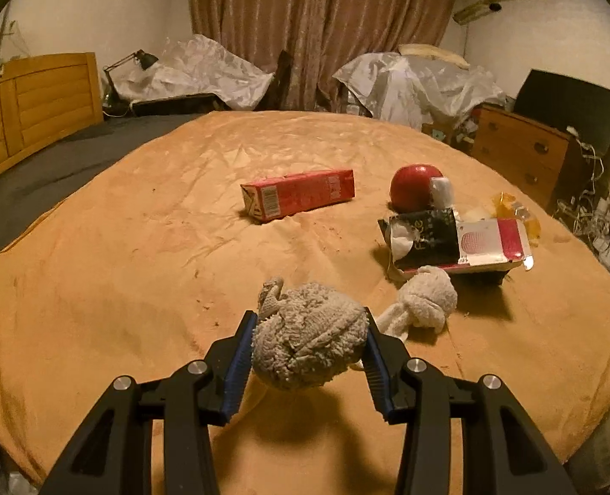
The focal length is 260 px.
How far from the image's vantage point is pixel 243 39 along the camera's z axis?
5.910 feet

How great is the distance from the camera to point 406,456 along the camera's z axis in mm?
43

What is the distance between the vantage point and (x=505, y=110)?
1161 mm

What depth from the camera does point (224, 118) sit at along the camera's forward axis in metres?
0.979

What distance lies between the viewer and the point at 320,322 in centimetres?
10.1

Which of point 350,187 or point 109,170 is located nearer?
point 350,187

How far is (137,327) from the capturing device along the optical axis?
0.158 m

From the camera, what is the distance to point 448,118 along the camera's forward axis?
158.2 centimetres

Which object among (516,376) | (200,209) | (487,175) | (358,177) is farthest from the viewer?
(487,175)

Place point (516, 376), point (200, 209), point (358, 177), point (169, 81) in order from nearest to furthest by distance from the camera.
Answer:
point (516, 376), point (200, 209), point (358, 177), point (169, 81)

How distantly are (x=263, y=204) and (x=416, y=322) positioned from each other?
0.195 metres

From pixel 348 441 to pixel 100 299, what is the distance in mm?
220

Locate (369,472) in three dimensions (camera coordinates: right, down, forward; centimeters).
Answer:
(3.4, 12.1, 9.8)

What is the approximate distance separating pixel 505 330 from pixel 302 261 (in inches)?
8.09

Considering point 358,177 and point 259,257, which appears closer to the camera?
point 259,257

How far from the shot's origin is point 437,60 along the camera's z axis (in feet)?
5.185

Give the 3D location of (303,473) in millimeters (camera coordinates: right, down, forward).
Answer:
(-1, 118, 98)

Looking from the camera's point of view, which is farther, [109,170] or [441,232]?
[109,170]

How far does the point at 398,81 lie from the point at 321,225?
1.854 m

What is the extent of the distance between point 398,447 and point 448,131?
7.073ft

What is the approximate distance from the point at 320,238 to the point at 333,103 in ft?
7.439

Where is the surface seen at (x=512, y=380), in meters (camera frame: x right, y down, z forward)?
(0.164, 0.105, 0.138)

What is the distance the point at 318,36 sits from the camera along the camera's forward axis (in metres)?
1.776
